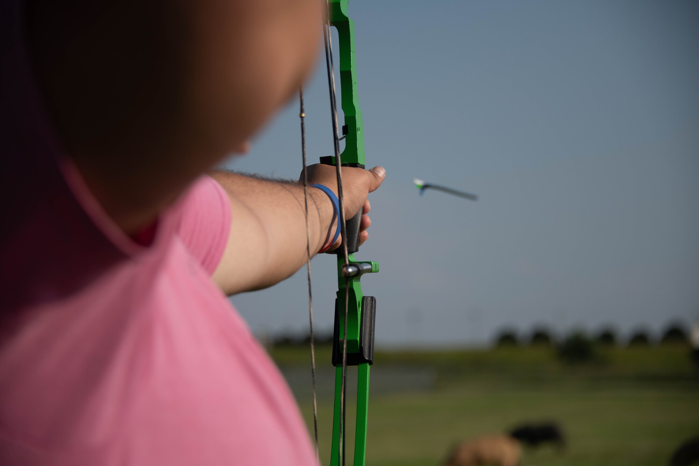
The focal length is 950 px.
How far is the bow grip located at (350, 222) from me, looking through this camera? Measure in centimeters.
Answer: Approximately 116.2 cm.
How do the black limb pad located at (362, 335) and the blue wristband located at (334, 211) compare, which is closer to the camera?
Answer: The blue wristband.
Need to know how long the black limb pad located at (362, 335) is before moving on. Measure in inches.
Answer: Approximately 3.7 in.
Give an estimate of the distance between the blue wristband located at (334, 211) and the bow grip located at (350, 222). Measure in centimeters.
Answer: Approximately 10.4 cm.
